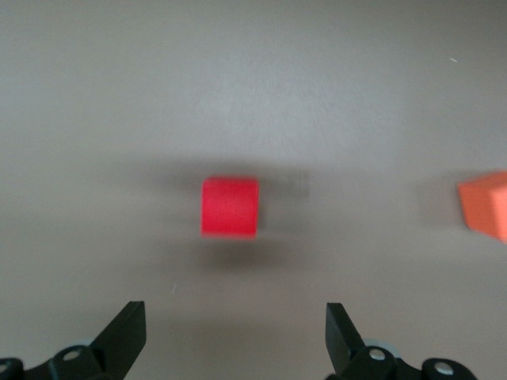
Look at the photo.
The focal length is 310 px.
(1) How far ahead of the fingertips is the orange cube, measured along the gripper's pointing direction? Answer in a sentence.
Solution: Looking down the gripper's axis, the fingertips are behind the orange cube by 12cm.
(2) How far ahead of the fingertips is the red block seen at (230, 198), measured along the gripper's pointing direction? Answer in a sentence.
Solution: Looking down the gripper's axis, the fingertips are behind the red block seen at (230, 198) by 11cm.
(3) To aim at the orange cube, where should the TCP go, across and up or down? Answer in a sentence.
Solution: Getting the TCP in line with the orange cube takes 22cm right and 5cm up.
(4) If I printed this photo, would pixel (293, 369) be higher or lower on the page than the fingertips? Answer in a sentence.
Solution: In the photo, pixel (293, 369) appears lower than the fingertips.
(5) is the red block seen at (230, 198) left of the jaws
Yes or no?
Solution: yes
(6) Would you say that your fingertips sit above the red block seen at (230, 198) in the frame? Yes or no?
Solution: No.
